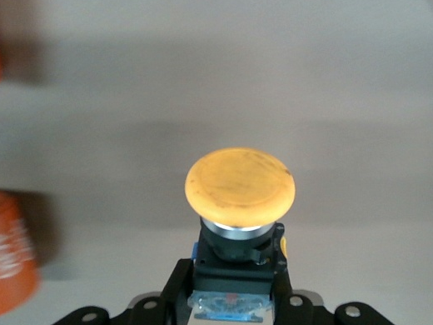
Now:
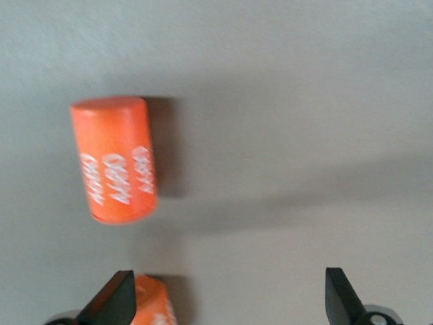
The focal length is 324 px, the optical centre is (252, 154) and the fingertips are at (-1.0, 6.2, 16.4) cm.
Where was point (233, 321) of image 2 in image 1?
[106, 253]
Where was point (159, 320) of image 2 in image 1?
out of view
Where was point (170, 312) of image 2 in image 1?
[19, 234]
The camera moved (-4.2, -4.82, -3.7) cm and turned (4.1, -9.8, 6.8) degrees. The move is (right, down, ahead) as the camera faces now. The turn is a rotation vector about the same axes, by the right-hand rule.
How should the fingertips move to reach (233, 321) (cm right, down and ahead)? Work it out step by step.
In image 1: (106, 253)
Lens distortion: small
With the camera's turn undone = (106, 253) rotated by (-4.1, 9.8, -6.8) degrees = (179, 286)
Shift in x = 179 - 233 = -54 px
Pixels from centre = 179 - 252 = -73 px
Depth = (focal length × move right - pixels from centre × move ahead) / shift = (324 × (-4.2) - (-73) × (-3.7)) / (-54) = (-1360.8 - 270.1) / (-54) = -1630.9 / (-54) = 30.2 cm
Right of the camera = (x - centre x) × depth / focal length = (233 - 252) × 30.2 / 324 = -1.8 cm
Down from the camera = (y - centre y) × depth / focal length = (321 - 154) × 30.2 / 324 = 15.6 cm
Offset = (right, down, depth) - fingertips = (-1.8, 15.6, 30.2) - (-1.0, 6.2, 16.4) = (-0.8, 9.4, 13.8) cm
Would the fingertips close on that exact spot? no
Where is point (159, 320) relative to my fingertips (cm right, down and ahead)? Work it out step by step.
In image 1: out of view, so can't triangulate
Depth ≈ 26.6 cm
Right of the camera ≈ -7.7 cm
Down from the camera ≈ 13.8 cm
Offset = (right, down, depth) - fingertips = (-7.7, 13.8, 26.6) - (-1.0, 6.2, 16.4) = (-6.7, 7.6, 10.2) cm
Would the fingertips close on that exact spot? no
